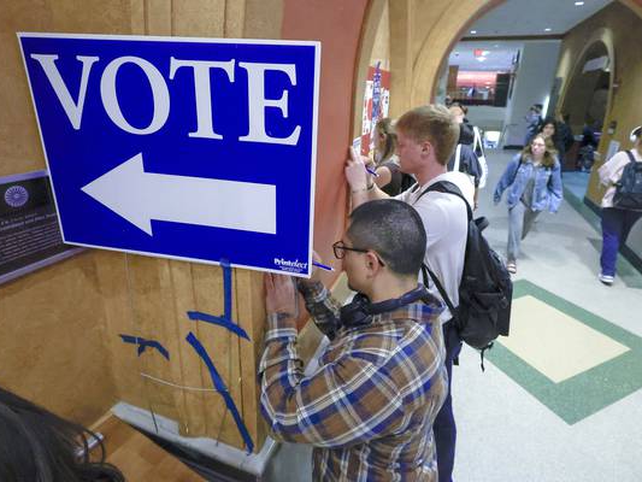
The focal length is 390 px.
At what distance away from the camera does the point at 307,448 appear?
1.78 metres

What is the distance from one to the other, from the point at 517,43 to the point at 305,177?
50.7 ft

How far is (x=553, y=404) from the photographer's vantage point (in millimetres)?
2567

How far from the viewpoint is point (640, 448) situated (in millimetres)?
2267

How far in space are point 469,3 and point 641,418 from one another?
457 centimetres

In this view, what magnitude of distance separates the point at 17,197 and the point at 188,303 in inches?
20.1

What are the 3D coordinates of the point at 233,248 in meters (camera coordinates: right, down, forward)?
(-0.23, 0.02, 1.03)

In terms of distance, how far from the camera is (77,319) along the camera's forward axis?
1273mm

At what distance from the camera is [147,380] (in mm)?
1403

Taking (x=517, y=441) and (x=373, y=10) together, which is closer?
(x=373, y=10)

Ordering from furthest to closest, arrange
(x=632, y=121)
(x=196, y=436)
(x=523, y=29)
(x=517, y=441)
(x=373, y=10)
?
(x=523, y=29), (x=632, y=121), (x=517, y=441), (x=373, y=10), (x=196, y=436)

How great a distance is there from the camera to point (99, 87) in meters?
0.96

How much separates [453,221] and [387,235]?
659mm

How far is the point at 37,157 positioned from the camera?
42.1 inches

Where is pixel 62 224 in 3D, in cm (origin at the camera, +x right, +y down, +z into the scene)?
(-74, -5, 113)

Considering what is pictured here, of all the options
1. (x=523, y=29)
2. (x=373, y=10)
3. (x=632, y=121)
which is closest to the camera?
(x=373, y=10)

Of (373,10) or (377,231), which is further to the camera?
(373,10)

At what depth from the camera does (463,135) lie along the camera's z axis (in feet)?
14.4

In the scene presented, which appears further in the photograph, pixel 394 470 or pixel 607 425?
pixel 607 425

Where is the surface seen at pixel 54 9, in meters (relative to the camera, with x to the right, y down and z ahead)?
(-0.68, -0.60, 1.02)

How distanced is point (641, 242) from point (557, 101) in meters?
9.23

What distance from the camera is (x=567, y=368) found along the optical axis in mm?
2892

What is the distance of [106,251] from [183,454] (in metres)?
0.78
